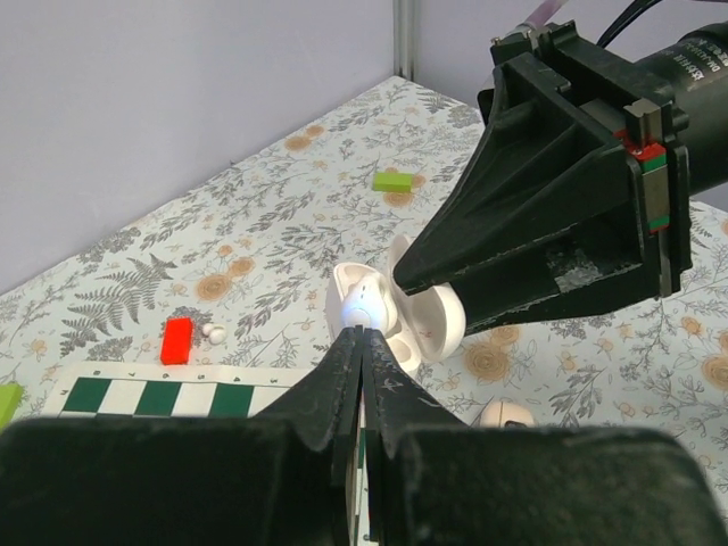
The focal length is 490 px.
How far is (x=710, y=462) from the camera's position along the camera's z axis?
0.398m

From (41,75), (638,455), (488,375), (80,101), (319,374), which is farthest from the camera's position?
(80,101)

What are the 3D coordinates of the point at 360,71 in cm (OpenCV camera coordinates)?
(-0.7, -33.8, 82.0)

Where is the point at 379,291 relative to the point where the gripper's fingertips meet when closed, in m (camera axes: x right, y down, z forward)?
(0.006, -0.014, 0.009)

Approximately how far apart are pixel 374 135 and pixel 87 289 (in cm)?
44.9

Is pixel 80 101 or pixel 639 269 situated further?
pixel 80 101

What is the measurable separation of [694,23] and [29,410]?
2.678 feet

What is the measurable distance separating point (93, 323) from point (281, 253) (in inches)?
8.73

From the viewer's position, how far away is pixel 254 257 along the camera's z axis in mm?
593

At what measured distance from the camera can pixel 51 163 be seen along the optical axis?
1.802 feet

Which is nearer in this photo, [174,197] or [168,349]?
[168,349]

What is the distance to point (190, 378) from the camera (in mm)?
485

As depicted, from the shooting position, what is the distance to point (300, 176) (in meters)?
0.694

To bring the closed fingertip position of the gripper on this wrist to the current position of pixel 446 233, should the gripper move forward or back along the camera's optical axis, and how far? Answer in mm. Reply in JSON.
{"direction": "forward", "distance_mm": 21}

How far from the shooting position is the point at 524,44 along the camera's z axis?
0.812 feet

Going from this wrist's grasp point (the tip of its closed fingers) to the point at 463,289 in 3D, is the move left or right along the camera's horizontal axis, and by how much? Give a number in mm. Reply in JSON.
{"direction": "right", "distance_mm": 38}

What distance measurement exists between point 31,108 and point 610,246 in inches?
22.53

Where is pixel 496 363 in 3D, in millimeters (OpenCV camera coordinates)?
(129, 88, 475)

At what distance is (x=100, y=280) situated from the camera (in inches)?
23.03

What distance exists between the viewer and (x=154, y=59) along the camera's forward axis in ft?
1.880

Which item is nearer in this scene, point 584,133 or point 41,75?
point 584,133

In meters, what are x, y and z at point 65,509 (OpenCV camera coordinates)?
(-0.019, 0.015, 0.030)

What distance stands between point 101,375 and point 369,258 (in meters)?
0.310

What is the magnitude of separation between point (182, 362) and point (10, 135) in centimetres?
29.7

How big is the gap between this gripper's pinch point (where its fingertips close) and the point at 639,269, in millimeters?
99

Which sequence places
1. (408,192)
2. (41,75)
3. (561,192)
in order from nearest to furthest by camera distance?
(561,192) < (41,75) < (408,192)

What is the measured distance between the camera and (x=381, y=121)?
30.57 inches
